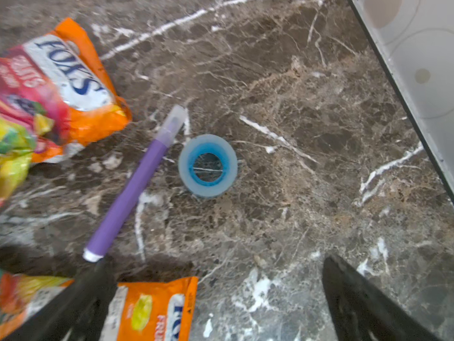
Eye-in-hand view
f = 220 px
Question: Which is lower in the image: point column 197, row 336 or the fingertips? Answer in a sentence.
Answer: Point column 197, row 336 is lower in the image.

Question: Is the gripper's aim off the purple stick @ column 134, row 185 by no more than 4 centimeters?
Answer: No

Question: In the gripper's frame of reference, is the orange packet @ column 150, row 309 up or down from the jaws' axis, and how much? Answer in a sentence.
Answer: The gripper should go 7 centimeters down.

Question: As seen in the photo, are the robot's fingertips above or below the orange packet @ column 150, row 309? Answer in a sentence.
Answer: In the photo, the robot's fingertips are above the orange packet @ column 150, row 309.

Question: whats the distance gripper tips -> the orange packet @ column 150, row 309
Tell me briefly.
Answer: Around 8 centimeters to the orange packet @ column 150, row 309.

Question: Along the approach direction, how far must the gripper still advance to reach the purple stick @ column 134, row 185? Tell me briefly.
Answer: About 8 centimeters, forward only.

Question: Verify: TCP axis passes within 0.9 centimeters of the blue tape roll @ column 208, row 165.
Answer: No

